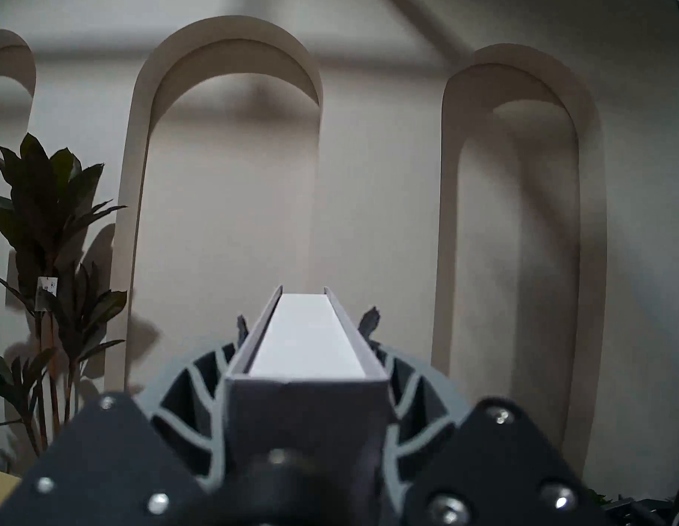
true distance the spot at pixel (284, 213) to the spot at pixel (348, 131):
0.448 meters
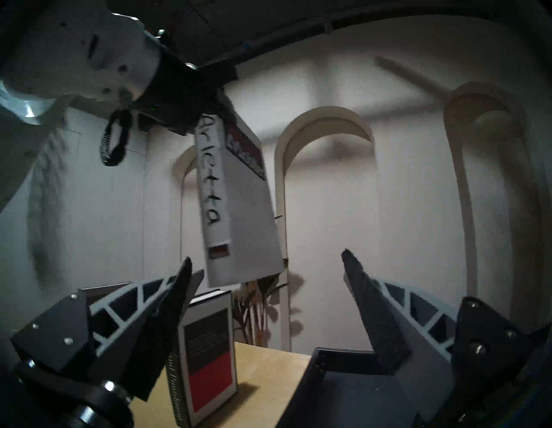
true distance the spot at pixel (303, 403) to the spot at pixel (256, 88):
2.246 meters
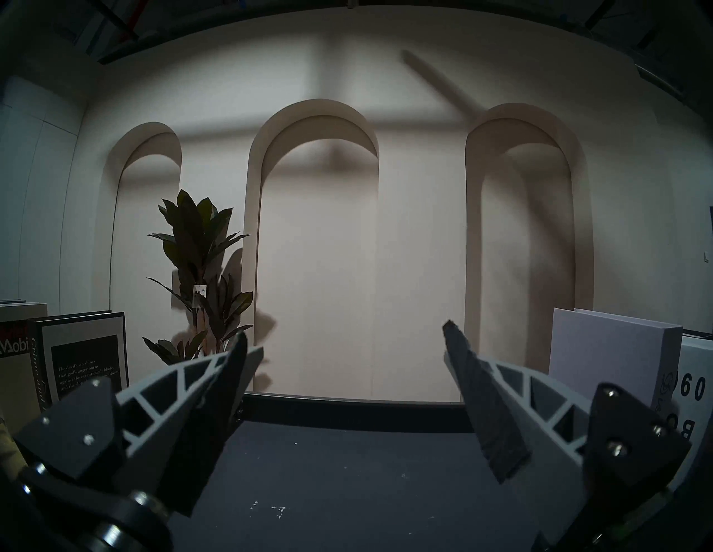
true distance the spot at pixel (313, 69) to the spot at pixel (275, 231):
1.069 meters
